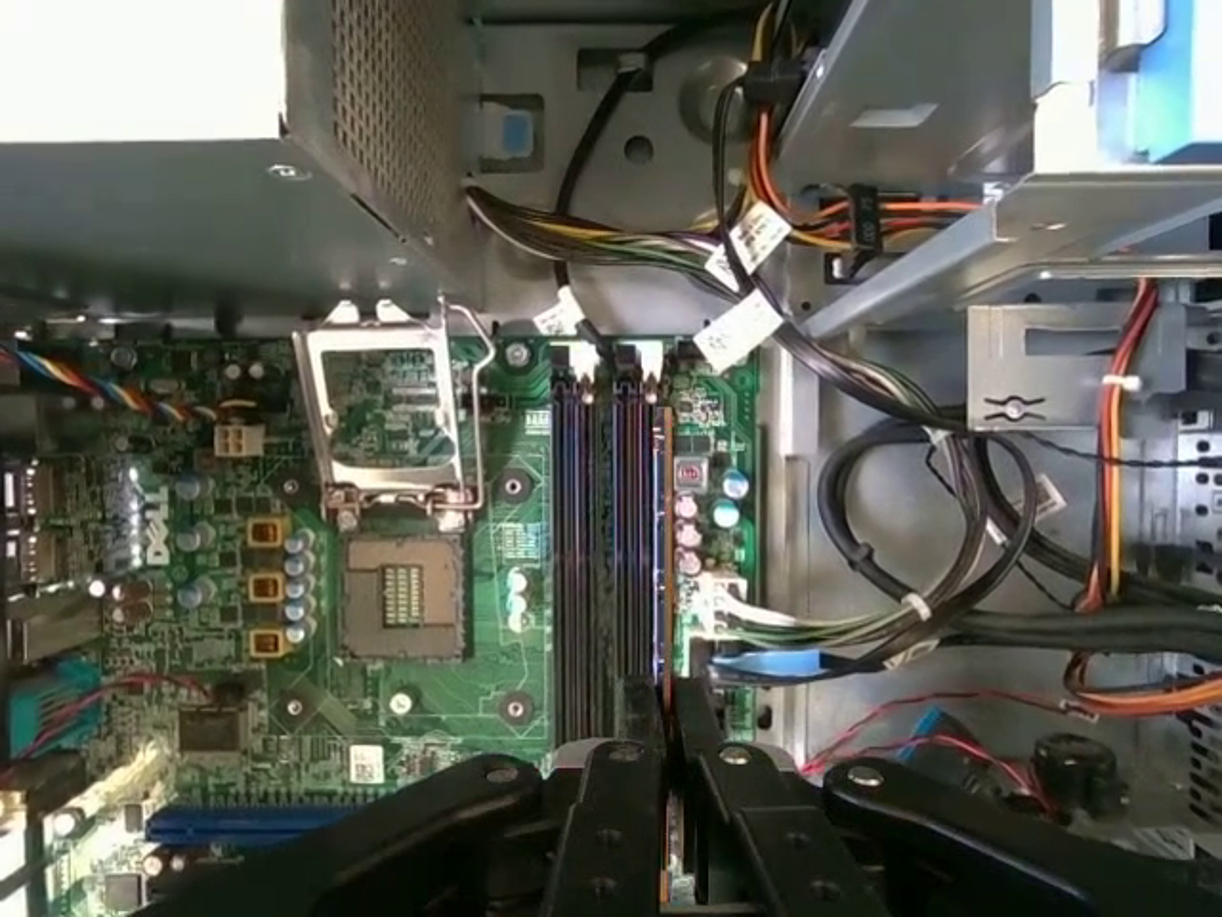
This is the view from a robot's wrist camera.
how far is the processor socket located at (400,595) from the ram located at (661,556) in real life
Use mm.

About 89 mm.

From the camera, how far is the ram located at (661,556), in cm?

About 24.4 cm.

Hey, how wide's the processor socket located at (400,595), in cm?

About 4.0 cm.

